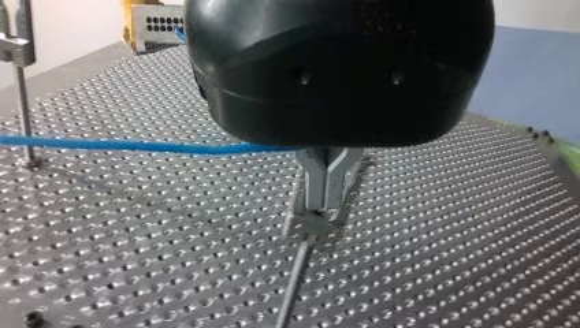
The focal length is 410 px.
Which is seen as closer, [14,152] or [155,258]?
[155,258]

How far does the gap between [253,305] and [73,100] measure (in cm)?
36.9

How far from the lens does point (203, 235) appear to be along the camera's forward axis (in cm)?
37.5

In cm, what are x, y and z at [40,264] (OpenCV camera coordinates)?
(-18.7, 6.8, 30.9)

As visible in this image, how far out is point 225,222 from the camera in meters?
0.392

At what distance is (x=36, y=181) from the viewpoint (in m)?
0.383

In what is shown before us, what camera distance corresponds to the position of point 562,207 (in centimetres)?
57.4

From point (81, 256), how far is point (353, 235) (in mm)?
244

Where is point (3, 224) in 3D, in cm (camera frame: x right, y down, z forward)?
(-23.1, 4.1, 33.1)

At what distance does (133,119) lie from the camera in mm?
514

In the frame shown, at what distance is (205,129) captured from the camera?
0.535 m

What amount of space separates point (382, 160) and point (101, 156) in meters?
0.348

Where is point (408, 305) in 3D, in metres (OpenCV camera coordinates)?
(0.100, 0.115, 0.362)

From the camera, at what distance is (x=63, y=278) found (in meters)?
0.303

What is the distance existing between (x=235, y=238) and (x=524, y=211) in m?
0.385

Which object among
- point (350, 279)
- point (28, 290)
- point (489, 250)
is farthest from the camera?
point (489, 250)

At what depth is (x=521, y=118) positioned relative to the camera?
949mm

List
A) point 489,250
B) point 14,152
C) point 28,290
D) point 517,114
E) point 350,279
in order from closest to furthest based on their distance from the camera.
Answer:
point 28,290
point 350,279
point 14,152
point 489,250
point 517,114

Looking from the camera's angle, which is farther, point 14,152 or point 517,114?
point 517,114

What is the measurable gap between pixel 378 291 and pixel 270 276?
95mm

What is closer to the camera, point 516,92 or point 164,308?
point 164,308

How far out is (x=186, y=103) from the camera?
0.582m

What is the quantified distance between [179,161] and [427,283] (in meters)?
0.283
